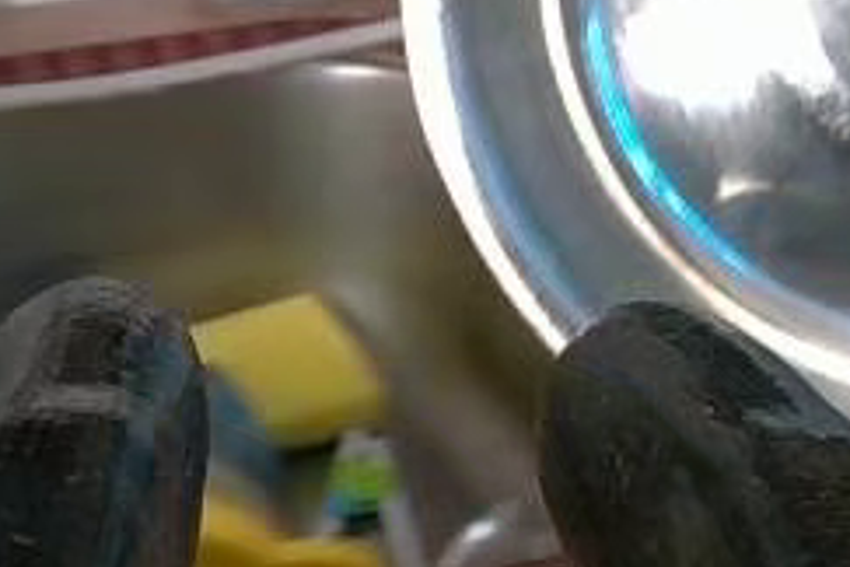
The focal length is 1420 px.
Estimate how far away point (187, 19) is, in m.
0.59
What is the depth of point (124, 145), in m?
0.56
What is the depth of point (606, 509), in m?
0.09
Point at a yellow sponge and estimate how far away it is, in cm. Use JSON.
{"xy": [292, 358], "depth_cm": 58.3}
